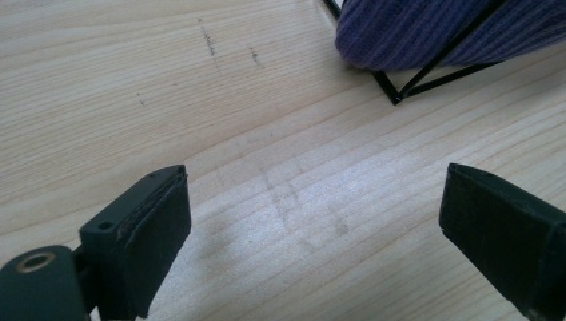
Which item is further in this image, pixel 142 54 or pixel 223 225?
pixel 142 54

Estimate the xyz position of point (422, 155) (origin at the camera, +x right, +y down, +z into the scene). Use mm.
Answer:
(68, -2, 140)

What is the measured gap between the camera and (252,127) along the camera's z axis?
0.145 metres

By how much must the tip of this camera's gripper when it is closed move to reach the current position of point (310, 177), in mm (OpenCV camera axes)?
(3, 0, 22)

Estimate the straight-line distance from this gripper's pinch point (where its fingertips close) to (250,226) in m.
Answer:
0.035

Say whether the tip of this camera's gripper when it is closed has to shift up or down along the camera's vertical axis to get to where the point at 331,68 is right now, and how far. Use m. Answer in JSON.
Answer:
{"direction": "up", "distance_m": 0.058}

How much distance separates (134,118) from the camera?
0.479 ft

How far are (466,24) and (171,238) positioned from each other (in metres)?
0.138

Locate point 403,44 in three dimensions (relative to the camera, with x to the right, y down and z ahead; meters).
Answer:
(0.052, -0.050, 0.124)

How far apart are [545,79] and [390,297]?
0.148 metres

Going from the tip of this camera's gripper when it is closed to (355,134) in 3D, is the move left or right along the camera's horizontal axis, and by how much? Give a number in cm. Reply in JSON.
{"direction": "right", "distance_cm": 2.6}

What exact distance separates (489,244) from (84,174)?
6.26 inches

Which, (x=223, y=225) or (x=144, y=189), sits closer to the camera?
(x=144, y=189)

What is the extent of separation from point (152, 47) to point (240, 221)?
112 millimetres

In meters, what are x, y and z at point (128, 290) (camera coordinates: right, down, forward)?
(-0.034, 0.029, 0.064)

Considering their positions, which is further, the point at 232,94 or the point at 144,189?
the point at 232,94

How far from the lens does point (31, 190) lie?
0.131m

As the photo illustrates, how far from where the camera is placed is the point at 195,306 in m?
0.115

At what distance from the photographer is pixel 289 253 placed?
0.402 feet

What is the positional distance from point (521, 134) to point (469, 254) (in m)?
0.100

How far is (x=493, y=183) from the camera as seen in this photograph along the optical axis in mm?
76

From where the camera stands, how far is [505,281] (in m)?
0.071

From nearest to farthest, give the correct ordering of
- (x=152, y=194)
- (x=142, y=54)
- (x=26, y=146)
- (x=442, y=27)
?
(x=152, y=194), (x=442, y=27), (x=26, y=146), (x=142, y=54)

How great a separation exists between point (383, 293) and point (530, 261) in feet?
0.209

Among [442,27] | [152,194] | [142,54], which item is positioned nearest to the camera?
[152,194]

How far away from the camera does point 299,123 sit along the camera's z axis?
0.146 m

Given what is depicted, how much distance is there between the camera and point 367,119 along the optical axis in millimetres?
148
